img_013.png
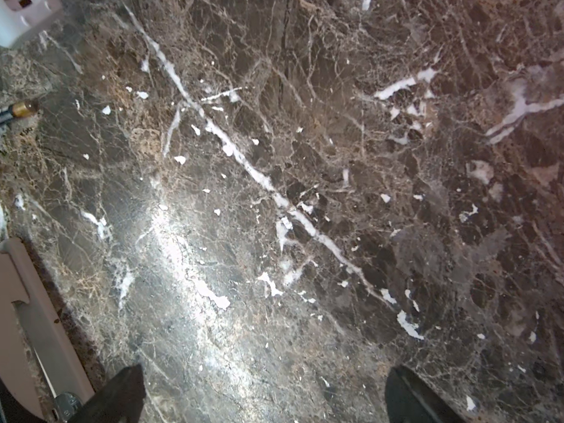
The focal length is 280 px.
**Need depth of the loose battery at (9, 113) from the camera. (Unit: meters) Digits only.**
0.215

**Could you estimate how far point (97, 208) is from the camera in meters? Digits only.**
0.207

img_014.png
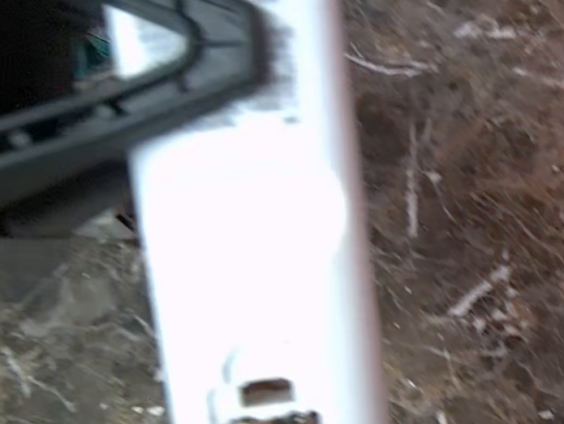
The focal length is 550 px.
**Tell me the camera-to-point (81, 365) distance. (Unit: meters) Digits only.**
0.358

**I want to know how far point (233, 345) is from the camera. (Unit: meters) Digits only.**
0.123

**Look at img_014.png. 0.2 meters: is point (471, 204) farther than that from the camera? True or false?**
true

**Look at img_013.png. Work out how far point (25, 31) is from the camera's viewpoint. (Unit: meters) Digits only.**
0.172

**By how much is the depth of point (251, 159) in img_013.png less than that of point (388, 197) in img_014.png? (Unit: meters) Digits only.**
0.129

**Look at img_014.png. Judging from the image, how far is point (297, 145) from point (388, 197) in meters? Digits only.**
0.217

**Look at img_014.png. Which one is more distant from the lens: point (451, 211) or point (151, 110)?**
point (451, 211)

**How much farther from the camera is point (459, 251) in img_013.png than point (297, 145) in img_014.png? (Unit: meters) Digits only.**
0.067

